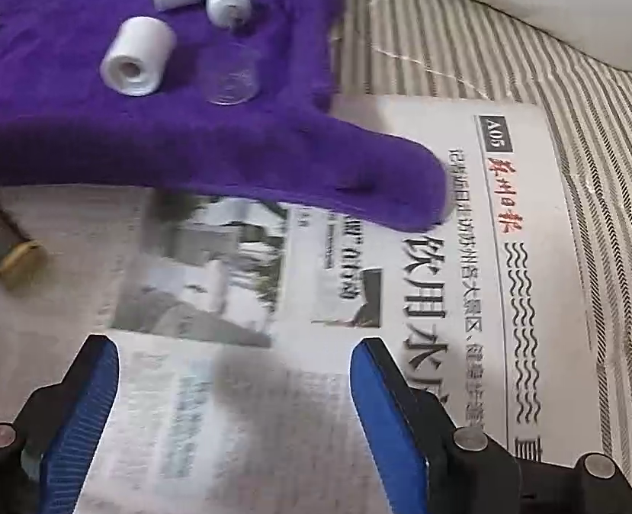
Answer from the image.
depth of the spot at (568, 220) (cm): 17.4
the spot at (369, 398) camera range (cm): 9.8
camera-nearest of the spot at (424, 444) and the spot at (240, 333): spot at (424, 444)
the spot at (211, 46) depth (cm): 23.0
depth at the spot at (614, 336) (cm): 15.5
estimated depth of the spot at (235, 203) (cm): 18.6
